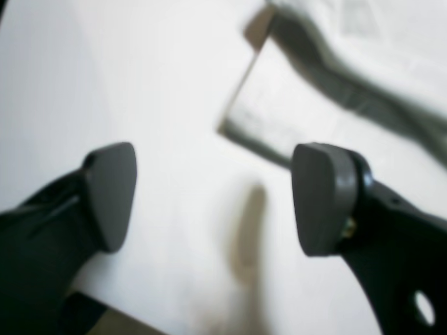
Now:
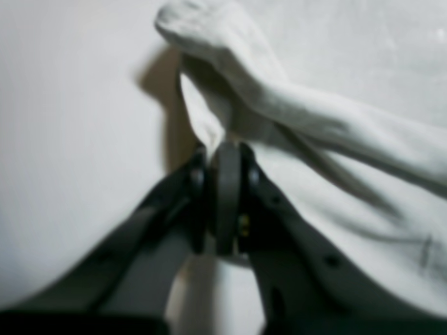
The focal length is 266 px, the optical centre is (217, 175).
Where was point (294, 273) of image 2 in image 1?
on the gripper
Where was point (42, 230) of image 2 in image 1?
[147, 149]
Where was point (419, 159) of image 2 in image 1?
out of view
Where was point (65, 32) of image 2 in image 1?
out of view
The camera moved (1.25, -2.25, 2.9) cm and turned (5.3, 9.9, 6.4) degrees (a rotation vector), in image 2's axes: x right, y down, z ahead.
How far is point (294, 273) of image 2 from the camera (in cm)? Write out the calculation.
Same point in image 1: it moves with the camera, so can't triangulate
Estimated depth ≈ 6.8 cm
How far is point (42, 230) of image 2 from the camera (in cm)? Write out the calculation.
Same point in image 1: (147, 149)
Lens distortion: small
Without the rotation = (147, 149) rotated by (-5.3, -9.9, -6.4) degrees = (94, 184)
Disparity in x = 94 − 42 = 52 px
Pixels from centre = 94 − 217 = -123 px
Depth = (focal length × move right − pixels from centre × move ahead) ÷ disparity = (266 × 1.25 − (-123) × 2.9) ÷ 52 = (332.5 − (-356.7)) ÷ 52 = 689.2 ÷ 52 = 13.3 cm
